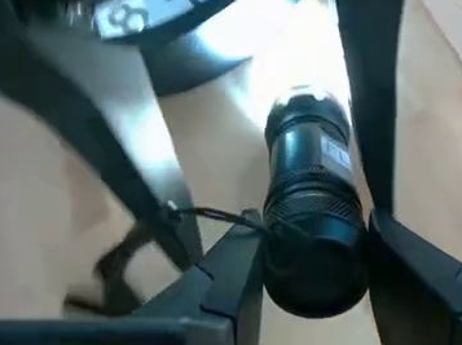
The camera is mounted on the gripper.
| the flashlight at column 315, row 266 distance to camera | 9 centimeters |
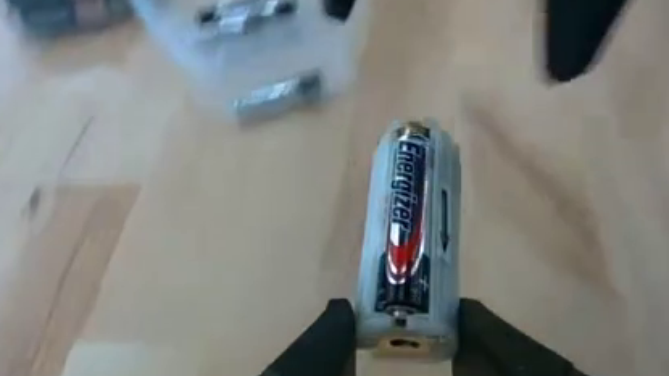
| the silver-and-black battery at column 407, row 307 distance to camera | 10 centimeters |
